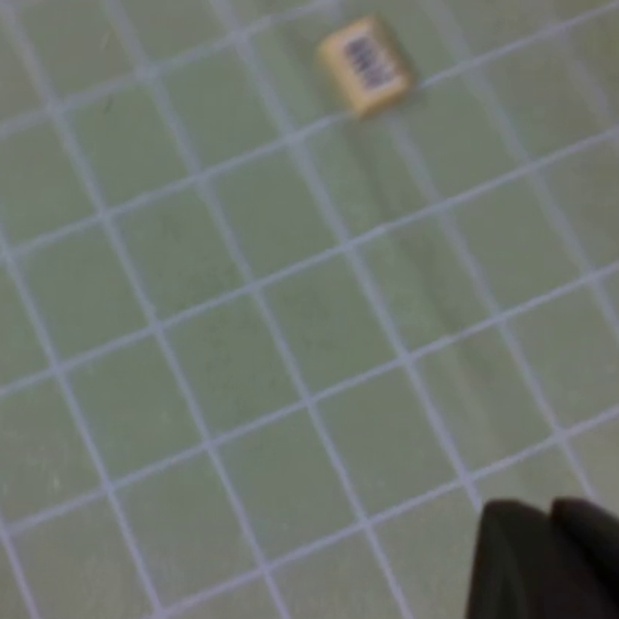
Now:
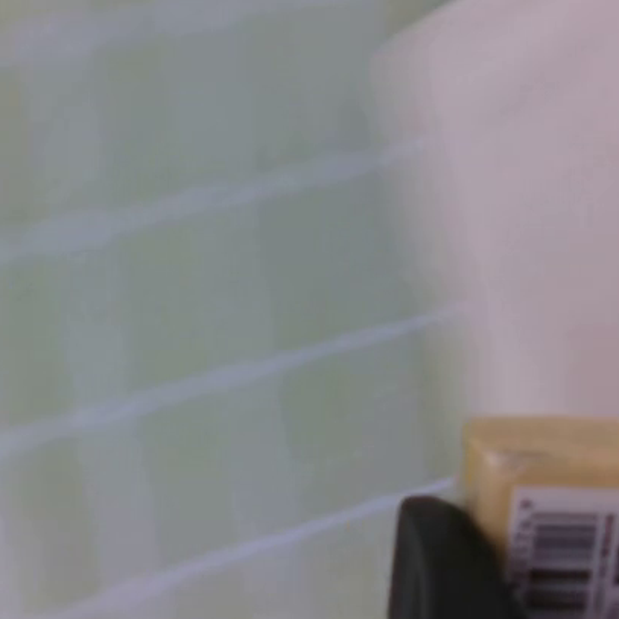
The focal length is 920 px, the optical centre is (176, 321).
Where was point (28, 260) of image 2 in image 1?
out of view
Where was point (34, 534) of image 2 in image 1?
[292, 80]
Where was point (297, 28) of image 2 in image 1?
out of view
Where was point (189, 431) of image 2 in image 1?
[389, 3]
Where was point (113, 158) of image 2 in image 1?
out of view
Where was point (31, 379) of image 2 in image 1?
out of view
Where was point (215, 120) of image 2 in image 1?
out of view
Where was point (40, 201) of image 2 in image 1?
out of view
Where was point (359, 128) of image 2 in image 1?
out of view
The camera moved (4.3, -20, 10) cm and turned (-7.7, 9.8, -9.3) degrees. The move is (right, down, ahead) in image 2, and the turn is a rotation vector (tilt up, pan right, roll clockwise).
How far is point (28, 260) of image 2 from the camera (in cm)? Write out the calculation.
In image 1: out of view, so can't triangulate
Depth by eye ≈ 25.4 cm
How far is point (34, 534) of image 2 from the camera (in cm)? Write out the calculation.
In image 1: (292, 80)
Lens distortion: small
Corrected for the turn = (292, 80) rotated by (7.7, -9.8, 9.3) degrees = (185, -44)
Shift in y = -44 - 534 = -578 px
Pixels from centre = -44 - 321 = -365 px
Depth = (focal length × move down - pixels from centre × move ahead) / shift = (920 × (-20) - (-365) × 10) / (-578) = (-18400 - (-3650)) / (-578) = -14750 / (-578) = 25.5 cm
